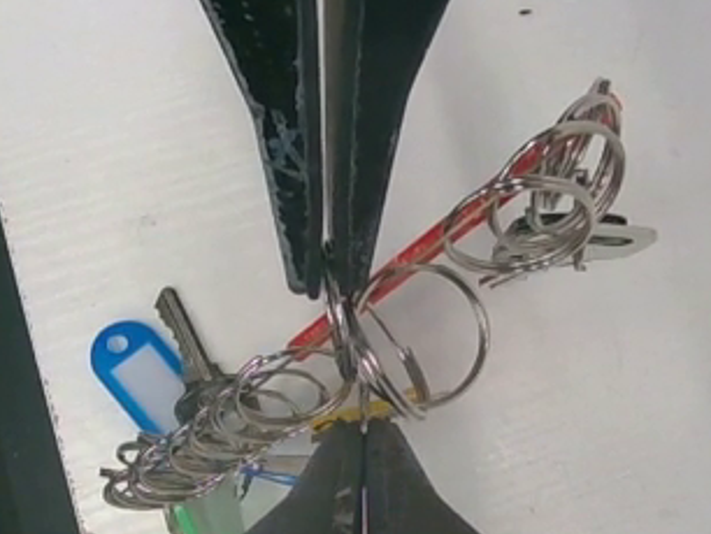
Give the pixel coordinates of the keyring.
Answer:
(431, 340)

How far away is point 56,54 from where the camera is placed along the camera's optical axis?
0.29 meters

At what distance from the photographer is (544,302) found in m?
0.28

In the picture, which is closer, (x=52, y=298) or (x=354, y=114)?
(x=354, y=114)

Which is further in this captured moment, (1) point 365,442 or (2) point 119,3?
(2) point 119,3

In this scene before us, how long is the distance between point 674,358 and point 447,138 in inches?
3.86

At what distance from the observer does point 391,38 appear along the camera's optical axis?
0.369 feet

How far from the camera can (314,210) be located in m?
0.13

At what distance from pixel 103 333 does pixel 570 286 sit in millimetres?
144

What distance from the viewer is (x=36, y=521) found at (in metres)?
0.27

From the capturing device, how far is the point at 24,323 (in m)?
0.28

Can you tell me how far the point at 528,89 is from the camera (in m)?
0.29

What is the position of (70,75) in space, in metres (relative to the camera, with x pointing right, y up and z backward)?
(-0.090, 0.060, -0.294)

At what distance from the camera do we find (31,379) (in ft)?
0.92

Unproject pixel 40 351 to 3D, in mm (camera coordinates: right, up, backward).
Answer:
(-97, -26, -278)

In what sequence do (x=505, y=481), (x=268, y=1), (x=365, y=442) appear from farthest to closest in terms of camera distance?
(x=505, y=481), (x=365, y=442), (x=268, y=1)

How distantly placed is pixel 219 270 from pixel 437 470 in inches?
3.56

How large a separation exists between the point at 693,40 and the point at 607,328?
0.10m
